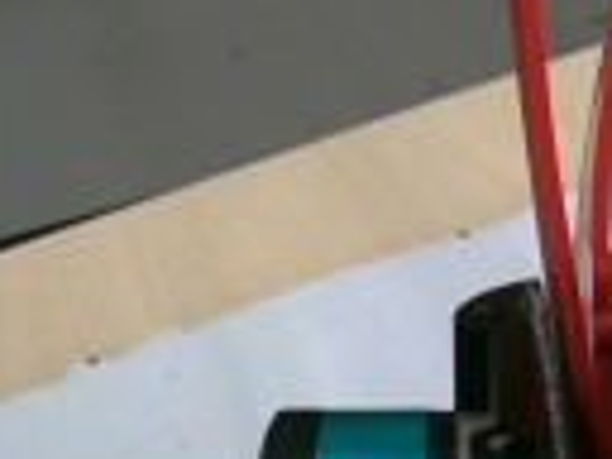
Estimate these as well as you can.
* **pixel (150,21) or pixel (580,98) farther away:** Pixel (150,21).
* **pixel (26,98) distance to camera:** 1.546 metres.
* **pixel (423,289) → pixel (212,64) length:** 1.242 metres.
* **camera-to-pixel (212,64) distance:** 1.546 metres.
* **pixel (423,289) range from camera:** 0.340 metres.
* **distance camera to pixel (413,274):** 0.344 metres.
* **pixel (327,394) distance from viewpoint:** 0.316 metres.
